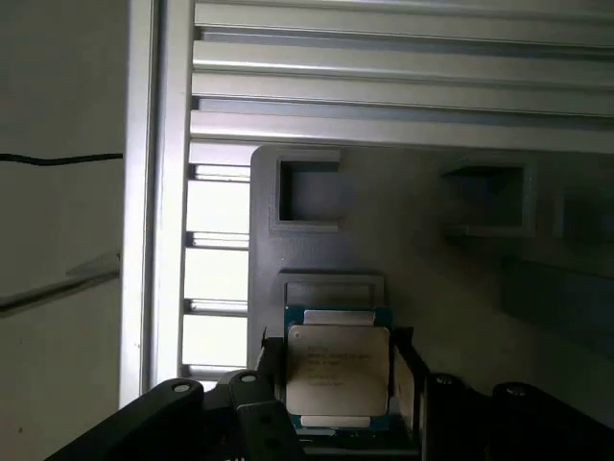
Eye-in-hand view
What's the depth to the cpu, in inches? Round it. 6 inches
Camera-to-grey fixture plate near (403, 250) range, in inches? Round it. 8 inches
